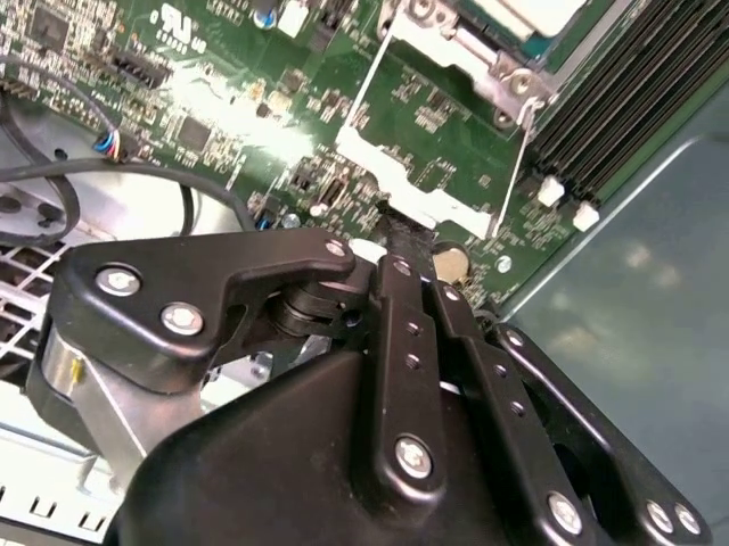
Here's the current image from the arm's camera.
Please determine whether the cpu cover at (398, 182) is closer to the camera than the surface at (435, 313). Answer yes or no.
=> No.
